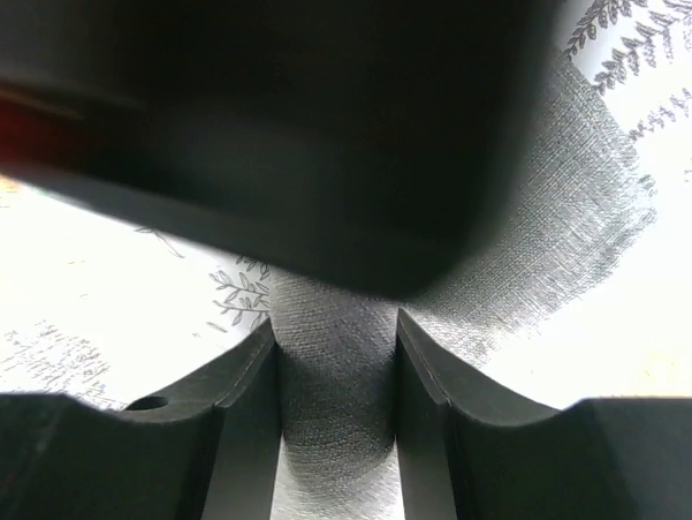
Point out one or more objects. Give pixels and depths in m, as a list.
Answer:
- roll (336, 417): 0.122 m

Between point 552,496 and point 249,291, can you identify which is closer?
point 552,496

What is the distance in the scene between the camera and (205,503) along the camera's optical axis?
0.207 ft

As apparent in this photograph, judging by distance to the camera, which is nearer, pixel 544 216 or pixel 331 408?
pixel 331 408

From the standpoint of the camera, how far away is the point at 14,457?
0.103 feet

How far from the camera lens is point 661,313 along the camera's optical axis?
15.0 centimetres

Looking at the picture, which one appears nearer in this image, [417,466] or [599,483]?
[599,483]

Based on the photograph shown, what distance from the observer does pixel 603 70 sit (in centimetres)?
12.2

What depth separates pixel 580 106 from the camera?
0.419ft

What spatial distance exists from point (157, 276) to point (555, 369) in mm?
145

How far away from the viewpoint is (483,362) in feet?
0.53

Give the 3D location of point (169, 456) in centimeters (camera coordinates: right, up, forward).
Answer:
(-1.9, -2.1, 4.9)

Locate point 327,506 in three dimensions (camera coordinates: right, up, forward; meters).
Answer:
(-0.006, -0.075, 0.137)

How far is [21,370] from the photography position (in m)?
0.18

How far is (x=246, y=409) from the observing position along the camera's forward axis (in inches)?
3.22

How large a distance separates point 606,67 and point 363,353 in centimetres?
10.1

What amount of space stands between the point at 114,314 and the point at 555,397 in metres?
0.17
